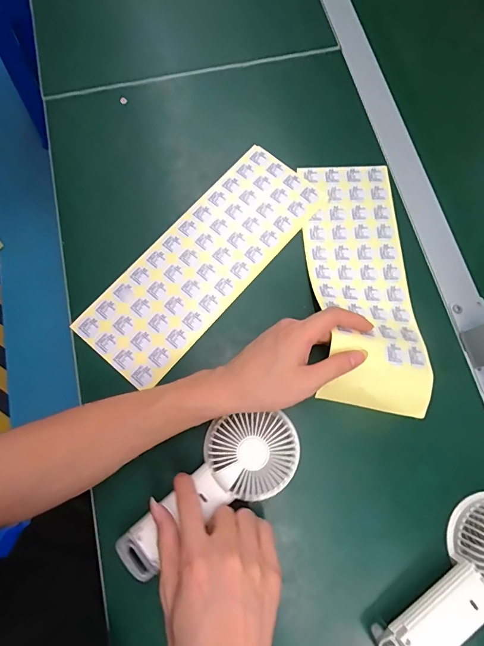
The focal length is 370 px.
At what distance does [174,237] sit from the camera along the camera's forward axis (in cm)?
41.7

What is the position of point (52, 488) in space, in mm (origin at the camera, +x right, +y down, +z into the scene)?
(-155, 135, 299)

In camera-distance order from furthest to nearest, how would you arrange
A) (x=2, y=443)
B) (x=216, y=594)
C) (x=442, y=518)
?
1. (x=442, y=518)
2. (x=2, y=443)
3. (x=216, y=594)

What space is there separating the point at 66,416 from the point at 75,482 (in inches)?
2.21

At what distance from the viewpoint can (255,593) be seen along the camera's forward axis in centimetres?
25.5

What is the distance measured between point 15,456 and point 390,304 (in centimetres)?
38.0

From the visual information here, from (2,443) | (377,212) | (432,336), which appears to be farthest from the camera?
(377,212)

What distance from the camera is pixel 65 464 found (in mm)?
304

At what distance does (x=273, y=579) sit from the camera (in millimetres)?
269

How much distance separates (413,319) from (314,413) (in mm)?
145

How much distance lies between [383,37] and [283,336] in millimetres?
884

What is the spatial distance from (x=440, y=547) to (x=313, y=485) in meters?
0.123

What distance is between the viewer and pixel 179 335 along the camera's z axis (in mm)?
385

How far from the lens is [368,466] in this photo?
352mm

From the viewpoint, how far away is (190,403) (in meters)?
0.306

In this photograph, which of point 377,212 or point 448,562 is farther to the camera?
point 377,212

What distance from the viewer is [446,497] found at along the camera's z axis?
1.140ft

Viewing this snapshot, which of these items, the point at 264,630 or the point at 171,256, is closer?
the point at 264,630

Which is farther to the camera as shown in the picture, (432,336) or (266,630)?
(432,336)

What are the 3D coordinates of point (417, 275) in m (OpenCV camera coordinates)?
(0.195, -0.053, 0.407)

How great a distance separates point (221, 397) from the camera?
0.994ft

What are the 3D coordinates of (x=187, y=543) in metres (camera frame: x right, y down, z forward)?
(-0.039, 0.157, 0.261)

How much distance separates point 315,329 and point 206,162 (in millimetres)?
375
